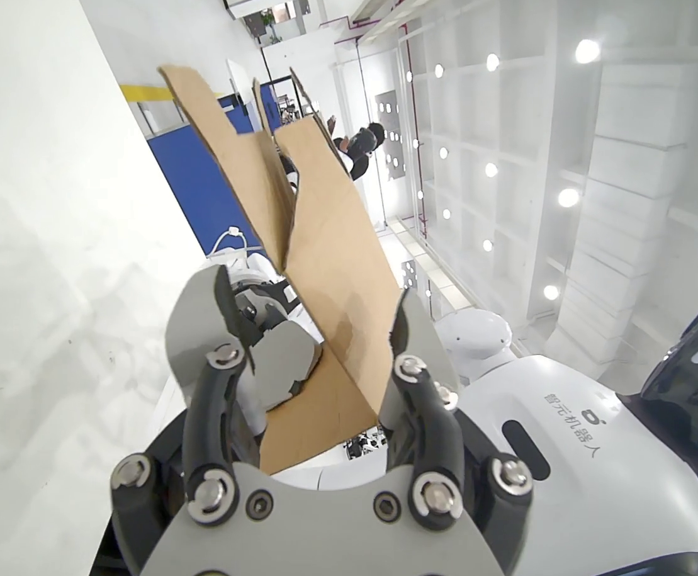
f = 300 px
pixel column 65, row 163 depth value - 32 centimeters.
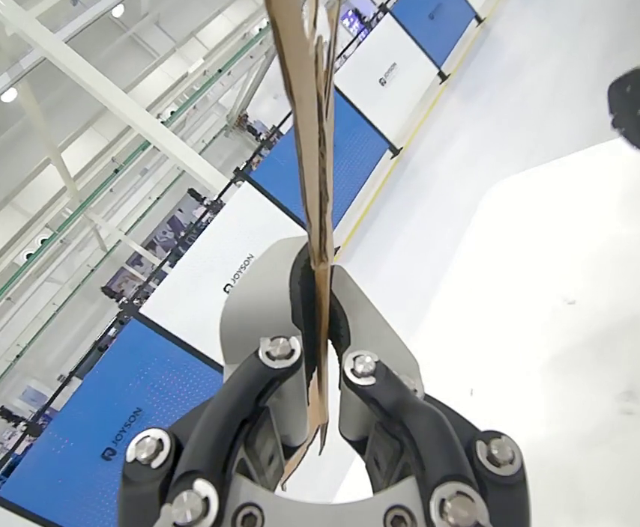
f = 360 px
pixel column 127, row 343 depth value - 258 centimeters.
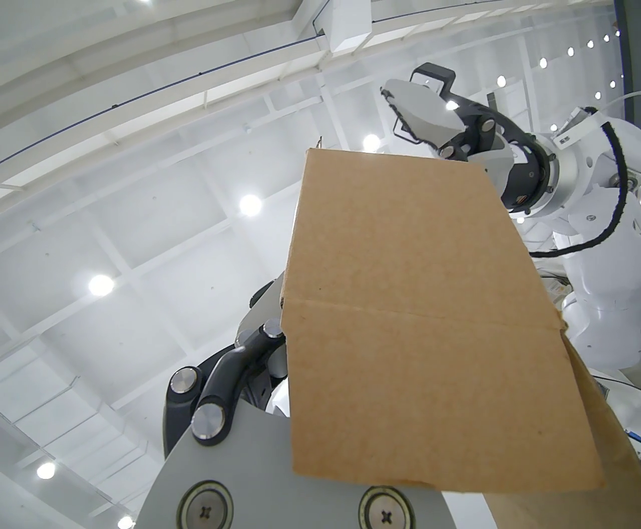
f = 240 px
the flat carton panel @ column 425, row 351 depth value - 6 centimeters.
